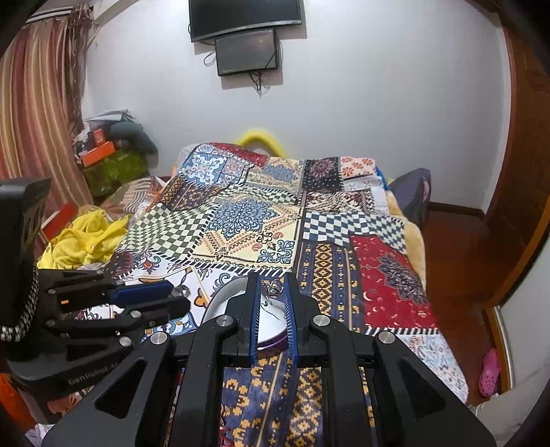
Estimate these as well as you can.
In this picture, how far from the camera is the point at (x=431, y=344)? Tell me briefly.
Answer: Approximately 16.7 cm.
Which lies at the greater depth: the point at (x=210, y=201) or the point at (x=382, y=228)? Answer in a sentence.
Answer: The point at (x=210, y=201) is the farther one.
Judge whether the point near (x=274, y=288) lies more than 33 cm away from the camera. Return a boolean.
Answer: false
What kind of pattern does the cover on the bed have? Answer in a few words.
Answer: Patchwork of mixed prints
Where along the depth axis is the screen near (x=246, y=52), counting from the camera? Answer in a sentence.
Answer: Its depth is about 95.9 cm.
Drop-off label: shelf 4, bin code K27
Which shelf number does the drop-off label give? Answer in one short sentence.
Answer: The label gives shelf 4.
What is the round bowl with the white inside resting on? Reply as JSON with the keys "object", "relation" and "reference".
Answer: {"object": "bowl", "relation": "on", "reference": "bed"}
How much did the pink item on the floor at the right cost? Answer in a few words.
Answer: Can't tell from the photo
